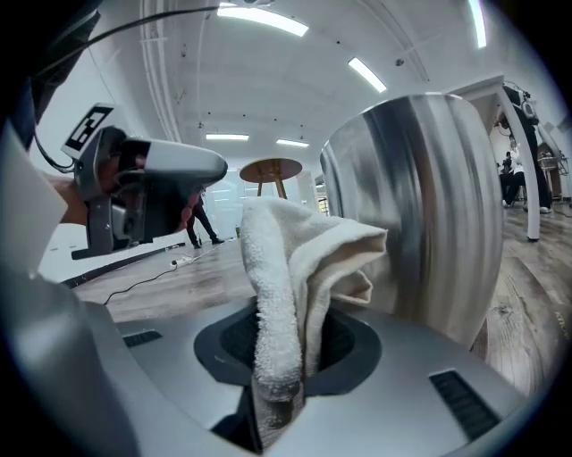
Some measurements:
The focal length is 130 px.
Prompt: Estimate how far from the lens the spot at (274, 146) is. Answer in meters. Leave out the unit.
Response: 4.91

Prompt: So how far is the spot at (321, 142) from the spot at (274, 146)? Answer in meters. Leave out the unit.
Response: 2.06

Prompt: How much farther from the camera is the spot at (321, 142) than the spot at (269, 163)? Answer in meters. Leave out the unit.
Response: 4.16

